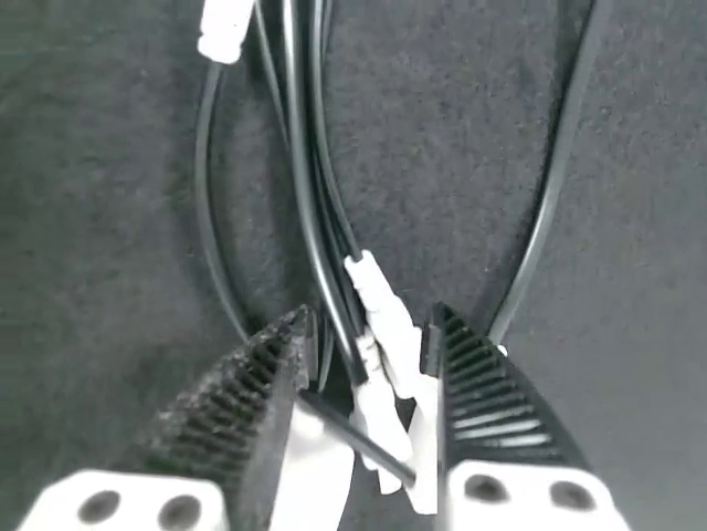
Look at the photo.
Input: Camera-to-spot at pixel column 217, row 100 range? Tell me briefly.
Output: 0.117 meters from the camera.
Input: Which is at less depth: the spot at pixel column 654, row 243 or the spot at pixel column 292, row 144? Tell me briefly.
Output: The spot at pixel column 292, row 144.
Input: Based on this photo, what's the distance between the spot at pixel column 642, row 106 and the spot at pixel column 292, row 144? Tell me briefly.
Output: About 0.106 meters, straight-line.
Input: What depth would a depth sensor at the camera report for the spot at pixel column 642, row 106? Tell me briefly.
Output: Depth: 0.149 meters.
